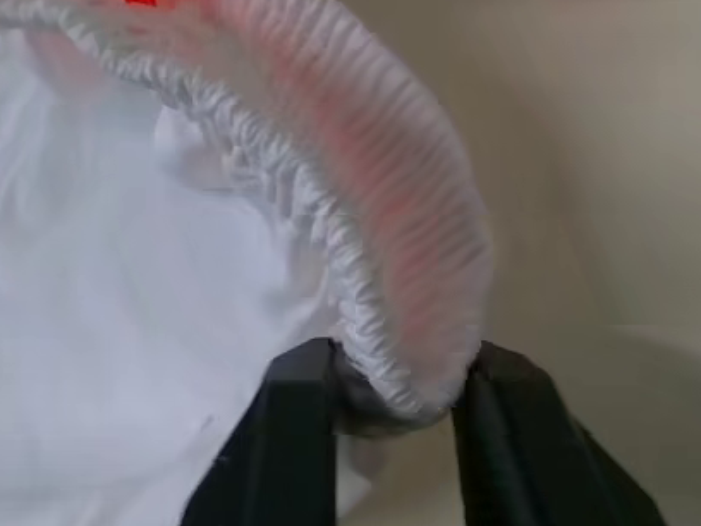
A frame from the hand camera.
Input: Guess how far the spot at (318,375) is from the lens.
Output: 0.074 m
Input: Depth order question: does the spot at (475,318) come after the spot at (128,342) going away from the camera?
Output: no
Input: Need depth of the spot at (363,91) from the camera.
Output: 0.093 m
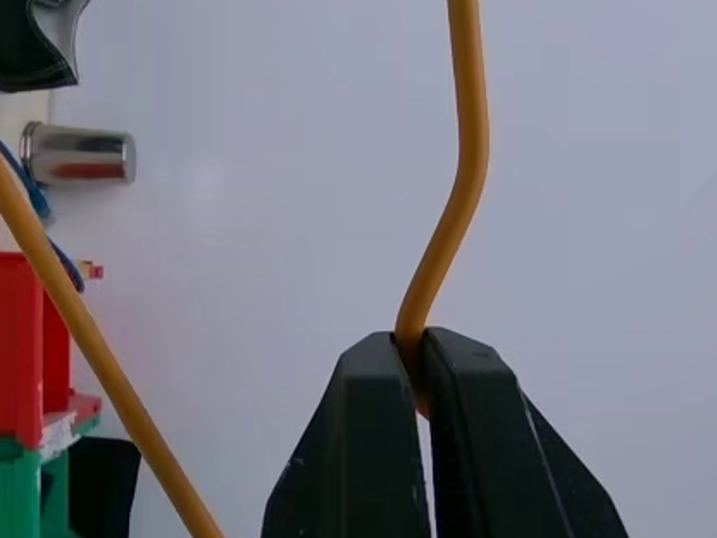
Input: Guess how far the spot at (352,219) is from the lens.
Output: 0.665 m
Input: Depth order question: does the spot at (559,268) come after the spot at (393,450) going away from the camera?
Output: yes
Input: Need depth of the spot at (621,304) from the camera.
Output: 0.694 m
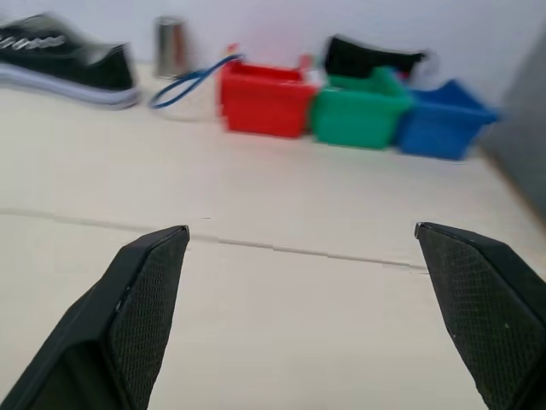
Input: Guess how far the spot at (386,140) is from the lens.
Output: 0.496 m
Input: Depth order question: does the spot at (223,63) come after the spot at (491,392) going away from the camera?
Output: yes
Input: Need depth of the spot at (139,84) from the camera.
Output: 0.534 m
